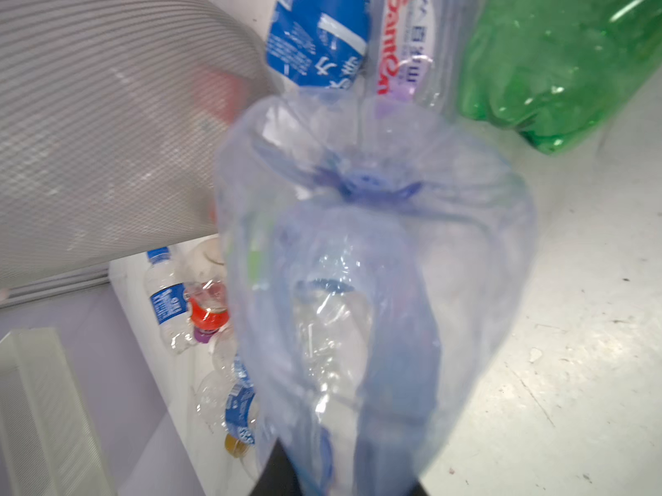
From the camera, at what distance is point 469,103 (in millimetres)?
141

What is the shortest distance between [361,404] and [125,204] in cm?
19.5

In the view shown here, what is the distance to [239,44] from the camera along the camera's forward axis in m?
0.239

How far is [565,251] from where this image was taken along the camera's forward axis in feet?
0.513

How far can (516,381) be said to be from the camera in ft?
0.610

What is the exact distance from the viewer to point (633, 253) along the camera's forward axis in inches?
5.51

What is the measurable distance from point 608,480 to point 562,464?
2.1 centimetres

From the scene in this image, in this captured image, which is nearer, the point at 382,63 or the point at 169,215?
the point at 382,63

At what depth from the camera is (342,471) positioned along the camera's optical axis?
6.2 cm

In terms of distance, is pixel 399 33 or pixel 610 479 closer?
pixel 399 33

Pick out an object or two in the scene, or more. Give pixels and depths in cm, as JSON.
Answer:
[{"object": "green bottle", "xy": [565, 64], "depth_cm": 11.1}]

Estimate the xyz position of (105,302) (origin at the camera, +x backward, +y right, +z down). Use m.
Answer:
(-0.742, -0.588, 0.133)

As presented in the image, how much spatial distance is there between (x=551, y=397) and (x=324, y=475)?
0.606ft

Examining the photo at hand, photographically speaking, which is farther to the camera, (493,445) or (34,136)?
(493,445)

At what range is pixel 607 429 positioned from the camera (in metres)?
0.161

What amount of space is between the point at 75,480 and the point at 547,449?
63.5 cm

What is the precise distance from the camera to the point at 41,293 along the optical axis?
677 millimetres

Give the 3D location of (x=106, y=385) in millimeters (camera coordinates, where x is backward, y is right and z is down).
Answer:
(-644, -506, 289)
